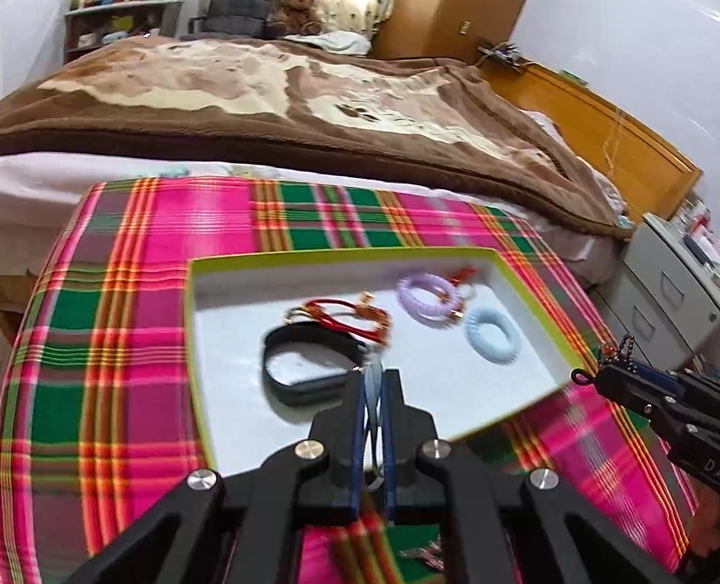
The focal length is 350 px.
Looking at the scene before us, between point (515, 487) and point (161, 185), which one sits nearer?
point (515, 487)

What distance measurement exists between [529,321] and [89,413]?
0.350m

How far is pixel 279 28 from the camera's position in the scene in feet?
5.784

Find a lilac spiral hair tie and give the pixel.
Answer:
[427, 295]

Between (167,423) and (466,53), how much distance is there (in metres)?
2.250

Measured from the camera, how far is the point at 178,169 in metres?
0.411

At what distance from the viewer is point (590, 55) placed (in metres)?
1.146

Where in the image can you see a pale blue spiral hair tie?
(492,335)

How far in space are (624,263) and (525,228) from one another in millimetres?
653

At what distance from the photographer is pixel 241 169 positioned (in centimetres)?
45.2

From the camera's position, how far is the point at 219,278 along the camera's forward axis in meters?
0.226

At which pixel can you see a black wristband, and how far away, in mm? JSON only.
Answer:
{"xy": [313, 366], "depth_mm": 218}

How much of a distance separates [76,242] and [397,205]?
1.102 ft

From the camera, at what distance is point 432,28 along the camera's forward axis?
1.528m

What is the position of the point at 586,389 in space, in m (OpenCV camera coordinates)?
(0.217, 0.095, 0.275)

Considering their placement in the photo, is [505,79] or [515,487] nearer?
[515,487]

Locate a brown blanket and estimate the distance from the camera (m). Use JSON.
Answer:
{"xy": [239, 94], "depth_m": 0.698}

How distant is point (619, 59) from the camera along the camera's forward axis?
3.308 feet

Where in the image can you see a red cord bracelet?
(344, 315)

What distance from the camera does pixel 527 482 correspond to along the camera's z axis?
6.1 centimetres

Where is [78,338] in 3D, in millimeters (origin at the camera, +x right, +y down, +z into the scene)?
(-184, 30, 172)

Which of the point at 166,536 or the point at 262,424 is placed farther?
the point at 262,424
